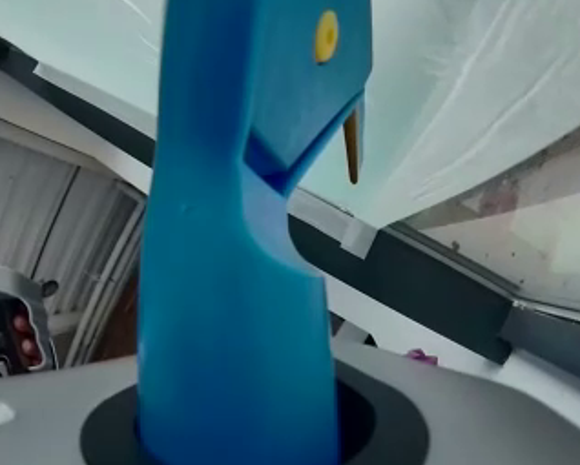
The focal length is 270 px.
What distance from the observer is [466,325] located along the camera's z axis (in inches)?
18.71

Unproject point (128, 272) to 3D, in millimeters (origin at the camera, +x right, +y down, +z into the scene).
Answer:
(-1729, 473, 2717)

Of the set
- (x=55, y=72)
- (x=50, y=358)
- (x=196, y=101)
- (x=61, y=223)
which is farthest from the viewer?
(x=61, y=223)

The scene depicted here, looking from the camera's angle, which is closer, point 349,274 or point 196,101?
point 196,101

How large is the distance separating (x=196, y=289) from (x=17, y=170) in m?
2.375

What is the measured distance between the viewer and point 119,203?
8.335 feet

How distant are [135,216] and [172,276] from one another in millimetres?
2805

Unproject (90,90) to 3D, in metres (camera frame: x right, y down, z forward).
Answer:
(-0.585, -0.405, 0.622)

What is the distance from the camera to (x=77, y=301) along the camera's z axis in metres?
2.670

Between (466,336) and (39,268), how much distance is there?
118.22 inches

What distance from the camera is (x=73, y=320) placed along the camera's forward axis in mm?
2550

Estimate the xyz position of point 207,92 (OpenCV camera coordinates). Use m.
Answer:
(-0.017, -0.029, 0.051)

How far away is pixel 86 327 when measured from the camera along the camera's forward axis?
244.8 cm

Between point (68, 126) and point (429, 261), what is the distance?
2076 millimetres

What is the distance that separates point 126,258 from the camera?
2.584 meters

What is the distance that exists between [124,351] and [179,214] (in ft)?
11.548

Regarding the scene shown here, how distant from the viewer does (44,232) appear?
1875 millimetres

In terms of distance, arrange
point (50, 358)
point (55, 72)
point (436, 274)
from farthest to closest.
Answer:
1. point (55, 72)
2. point (436, 274)
3. point (50, 358)

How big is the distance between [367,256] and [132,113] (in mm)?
638

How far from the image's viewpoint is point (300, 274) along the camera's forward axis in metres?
0.060

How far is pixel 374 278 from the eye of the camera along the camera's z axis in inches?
19.72

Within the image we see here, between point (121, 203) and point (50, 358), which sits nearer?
point (50, 358)

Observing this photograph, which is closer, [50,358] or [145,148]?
[50,358]
